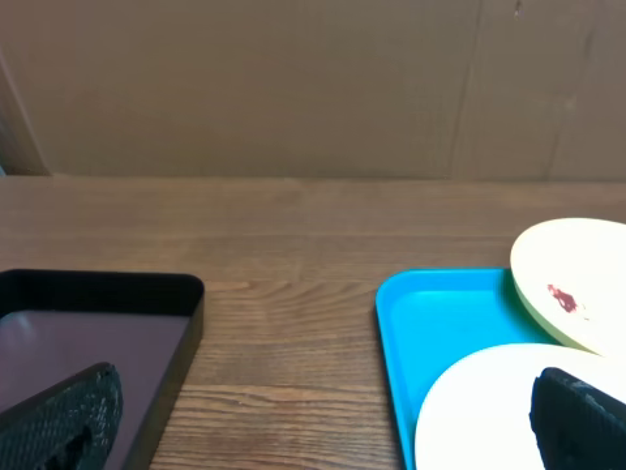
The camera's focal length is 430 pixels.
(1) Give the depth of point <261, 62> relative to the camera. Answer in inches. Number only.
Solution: 21.3
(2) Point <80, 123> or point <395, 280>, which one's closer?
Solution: point <395, 280>
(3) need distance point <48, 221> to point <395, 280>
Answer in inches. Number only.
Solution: 16.6
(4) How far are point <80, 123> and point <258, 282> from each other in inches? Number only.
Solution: 15.7
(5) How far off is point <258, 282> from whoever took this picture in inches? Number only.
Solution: 15.9
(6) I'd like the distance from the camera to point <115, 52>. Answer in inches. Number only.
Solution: 21.6
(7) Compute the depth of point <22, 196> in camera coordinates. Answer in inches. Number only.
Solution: 22.8
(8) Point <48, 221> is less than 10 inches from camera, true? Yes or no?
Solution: No.
